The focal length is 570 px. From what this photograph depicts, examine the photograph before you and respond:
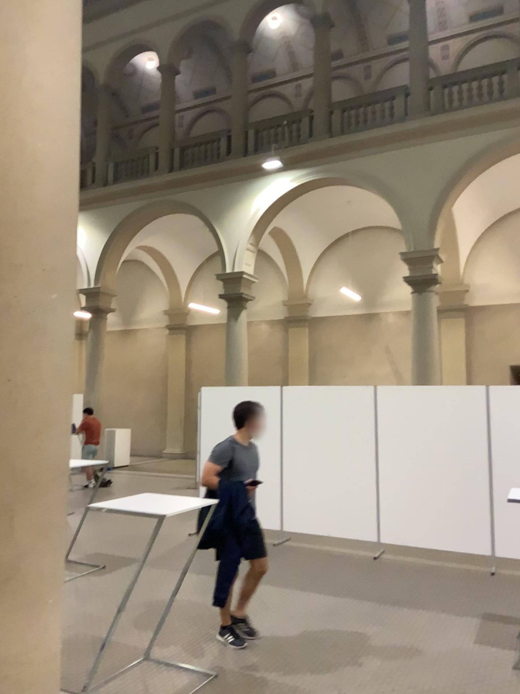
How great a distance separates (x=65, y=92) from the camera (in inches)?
104

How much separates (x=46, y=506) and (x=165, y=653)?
2017 millimetres

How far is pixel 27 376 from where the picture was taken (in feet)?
7.99

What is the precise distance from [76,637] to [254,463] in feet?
5.81

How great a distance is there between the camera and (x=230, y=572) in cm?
402

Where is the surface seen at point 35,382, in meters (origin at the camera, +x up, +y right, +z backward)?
(-0.18, -0.96, -2.46)

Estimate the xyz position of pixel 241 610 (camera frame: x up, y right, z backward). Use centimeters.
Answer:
(-195, -13, -414)

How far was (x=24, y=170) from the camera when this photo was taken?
252 cm

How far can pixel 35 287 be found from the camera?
8.16 ft

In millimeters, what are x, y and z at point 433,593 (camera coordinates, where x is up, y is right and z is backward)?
(-2153, 1479, -4871)

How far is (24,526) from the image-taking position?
7.82 ft

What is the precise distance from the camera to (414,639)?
4.11 m

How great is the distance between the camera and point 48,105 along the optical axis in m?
2.60

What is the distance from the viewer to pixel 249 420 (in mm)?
4219

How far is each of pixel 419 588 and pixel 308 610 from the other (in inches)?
41.8
